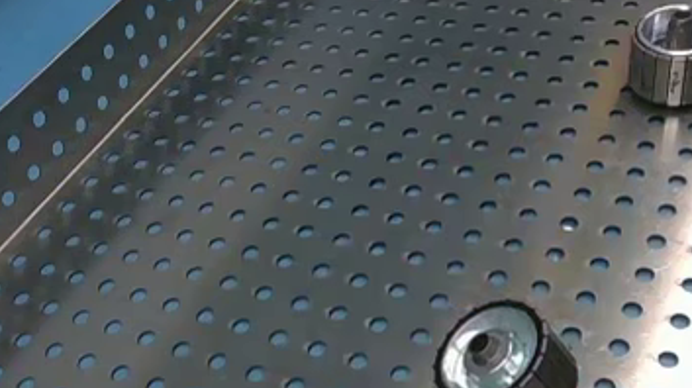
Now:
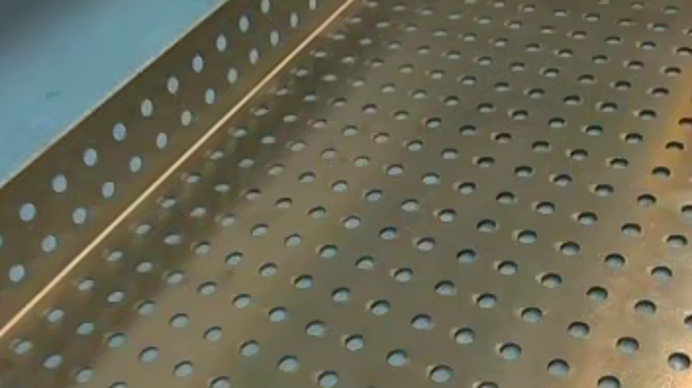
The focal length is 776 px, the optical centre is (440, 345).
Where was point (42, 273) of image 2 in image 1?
[4, 225]
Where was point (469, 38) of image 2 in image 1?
out of view
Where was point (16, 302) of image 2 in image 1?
out of view
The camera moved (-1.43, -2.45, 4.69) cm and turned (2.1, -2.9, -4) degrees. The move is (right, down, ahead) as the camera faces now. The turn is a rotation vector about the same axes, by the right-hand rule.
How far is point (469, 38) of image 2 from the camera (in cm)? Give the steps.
Match in image 1: out of view, so can't triangulate
Estimated depth: about 37.6 cm
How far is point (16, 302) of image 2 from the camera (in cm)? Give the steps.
Match in image 1: out of view, so can't triangulate
Estimated depth: about 29.1 cm
